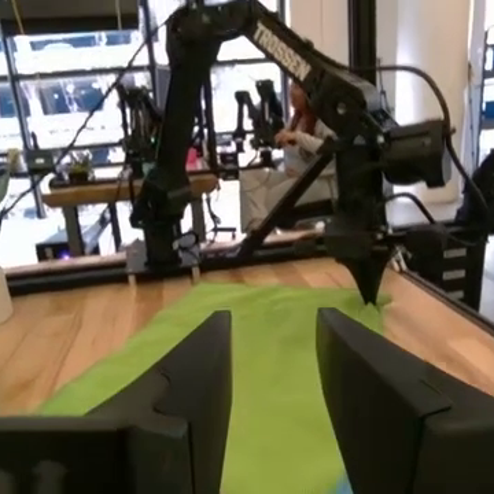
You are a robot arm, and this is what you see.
Input: What's the left-right separation from the fingertips to the green towel seen at (x=283, y=453)?
Output: About 3.0 cm to the right.
Input: Up or down, and how much, to bring the fingers in line with the green towel seen at (x=283, y=453) in the wrist camera picture?
Output: Moving 21.0 cm down aligns it.
Input: How far in front of the end effector tip, along its axis, is the green towel seen at (x=283, y=453)?
Output: I'd say 17.4 cm.
